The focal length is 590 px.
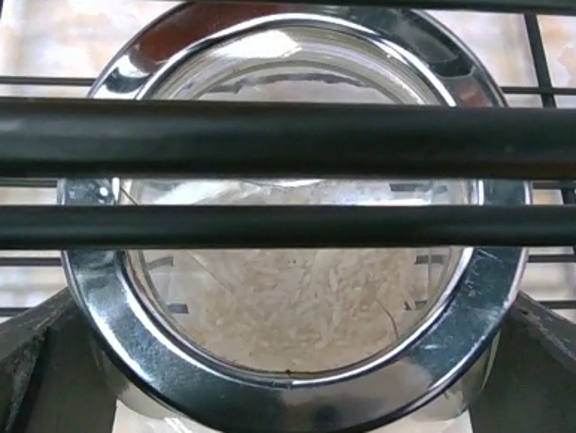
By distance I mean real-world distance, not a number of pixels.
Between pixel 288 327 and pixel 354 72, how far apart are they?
48mm

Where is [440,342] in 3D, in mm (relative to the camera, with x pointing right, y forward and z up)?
(25, 94, -20)

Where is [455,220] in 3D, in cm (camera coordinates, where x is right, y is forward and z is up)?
(1.9, 6.5, 0.0)

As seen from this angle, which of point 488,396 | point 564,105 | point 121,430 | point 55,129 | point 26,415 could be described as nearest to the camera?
point 55,129

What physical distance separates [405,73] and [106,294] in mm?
65

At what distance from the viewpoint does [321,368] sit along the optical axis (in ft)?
0.316

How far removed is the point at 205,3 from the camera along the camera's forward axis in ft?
0.345

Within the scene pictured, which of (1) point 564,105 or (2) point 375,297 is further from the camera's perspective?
(1) point 564,105

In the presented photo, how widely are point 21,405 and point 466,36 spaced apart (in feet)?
0.720

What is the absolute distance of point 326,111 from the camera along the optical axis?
0.055 meters

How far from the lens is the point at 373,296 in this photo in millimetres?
101

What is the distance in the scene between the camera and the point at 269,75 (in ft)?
0.353

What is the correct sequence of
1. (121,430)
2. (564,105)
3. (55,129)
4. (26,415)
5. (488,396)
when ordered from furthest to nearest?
(564,105), (121,430), (488,396), (26,415), (55,129)

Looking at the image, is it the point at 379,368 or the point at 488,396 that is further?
the point at 488,396

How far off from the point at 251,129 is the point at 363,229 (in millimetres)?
19

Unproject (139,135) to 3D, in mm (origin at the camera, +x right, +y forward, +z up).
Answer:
(-13, 53, 7)

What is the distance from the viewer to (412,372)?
9.2 cm

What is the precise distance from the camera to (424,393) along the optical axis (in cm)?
9.2

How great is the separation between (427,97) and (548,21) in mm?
177

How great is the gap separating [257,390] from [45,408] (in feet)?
0.110

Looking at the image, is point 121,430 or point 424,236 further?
point 121,430

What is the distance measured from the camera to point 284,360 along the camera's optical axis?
9.7 cm

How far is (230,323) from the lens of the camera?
0.324ft
